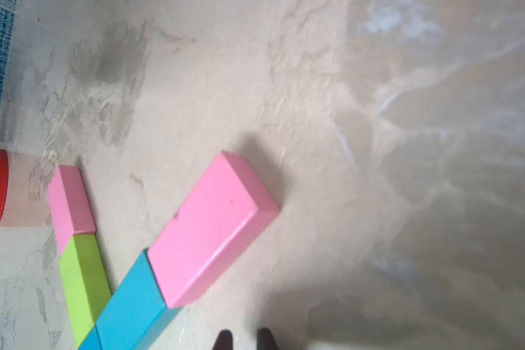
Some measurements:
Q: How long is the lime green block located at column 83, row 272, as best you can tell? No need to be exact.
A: About 0.06 meters
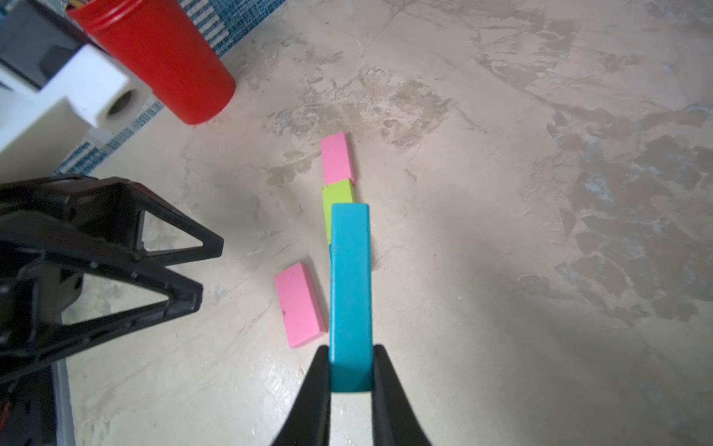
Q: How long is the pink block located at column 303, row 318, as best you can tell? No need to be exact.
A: About 0.06 meters
